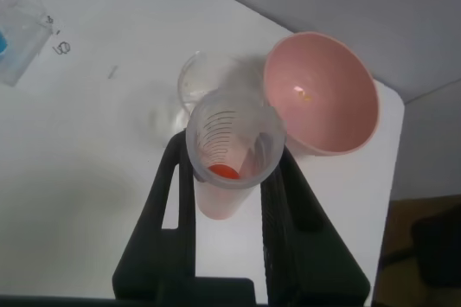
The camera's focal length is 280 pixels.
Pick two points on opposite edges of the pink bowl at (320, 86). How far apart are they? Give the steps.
Physical span ≈ 14.8 cm
Opposite edges: (288, 37), (356, 149)
Span in the image = √((356 - 288)² + (149 - 37)²) = 131 px
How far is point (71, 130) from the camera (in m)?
0.305
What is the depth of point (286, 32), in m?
0.414
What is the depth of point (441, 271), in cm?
79.0
